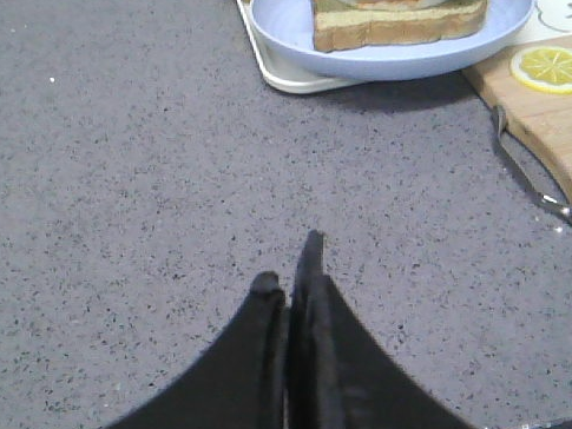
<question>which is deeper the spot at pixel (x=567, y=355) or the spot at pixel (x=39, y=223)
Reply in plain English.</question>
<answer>The spot at pixel (x=39, y=223).</answer>
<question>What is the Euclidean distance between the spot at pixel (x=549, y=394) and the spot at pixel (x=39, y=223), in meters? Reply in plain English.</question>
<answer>Roughly 0.30 meters.</answer>
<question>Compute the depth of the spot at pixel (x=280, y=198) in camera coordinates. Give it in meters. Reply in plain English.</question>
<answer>Somewhere near 0.37 meters.</answer>
